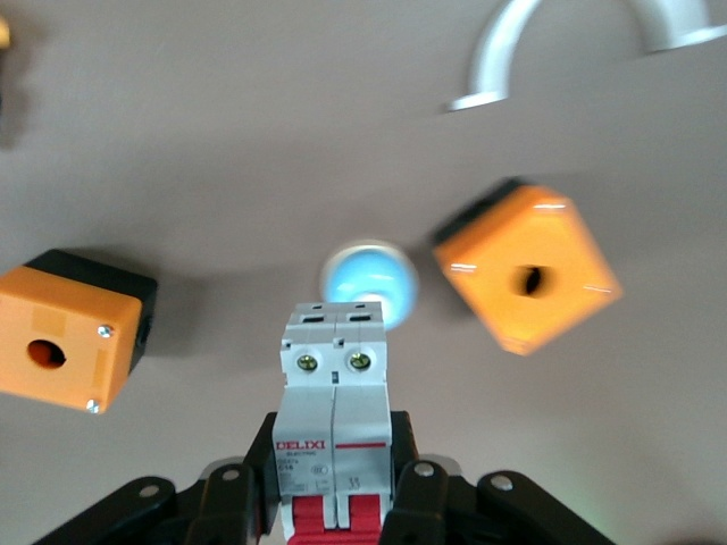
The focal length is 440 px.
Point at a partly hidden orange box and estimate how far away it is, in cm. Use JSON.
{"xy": [72, 328], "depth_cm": 25.5}
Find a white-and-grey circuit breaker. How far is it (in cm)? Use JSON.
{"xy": [336, 397], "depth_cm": 14.3}
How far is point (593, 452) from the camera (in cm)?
40.7
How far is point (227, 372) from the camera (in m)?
0.350
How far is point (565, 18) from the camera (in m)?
0.260
